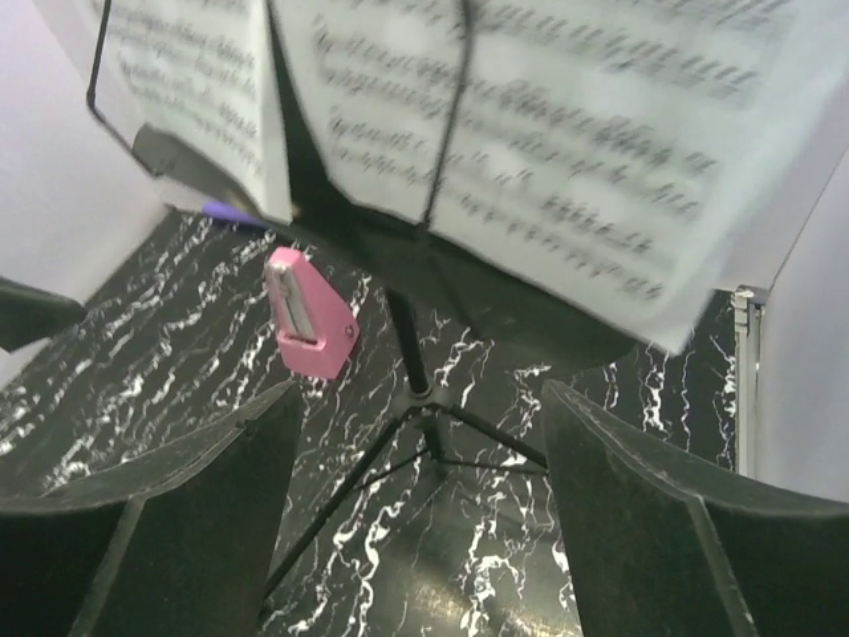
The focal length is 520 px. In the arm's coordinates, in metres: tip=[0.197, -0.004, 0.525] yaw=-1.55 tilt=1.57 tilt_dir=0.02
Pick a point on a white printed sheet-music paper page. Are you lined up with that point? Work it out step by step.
White printed sheet-music paper page: at (629, 129)
Going straight down, the gripper lands: below the image
Offset right in the image ≈ 0.073 m
Offset up in the image ≈ 0.078 m
Image right, in the arm's axes = (cos(yaw), sin(yaw)) = (cos(-1.55), sin(-1.55)) = (0.021, -1.000)
Image up, in the arm's axes = (-sin(yaw), cos(yaw)) = (1.000, 0.021)
Move = offset right · image right + offset up · image up = 0.073 · (0.021, -1.000) + 0.078 · (1.000, 0.021) = (0.080, -0.071) m
New position = tip + move = (0.197, -0.004) + (0.080, -0.071) = (0.277, -0.075) m
Length of the move = √(0.080² + (-0.071)²) = 0.107 m
Lined up (within 0.02 m)? 0.107 ≥ 0.02, so no
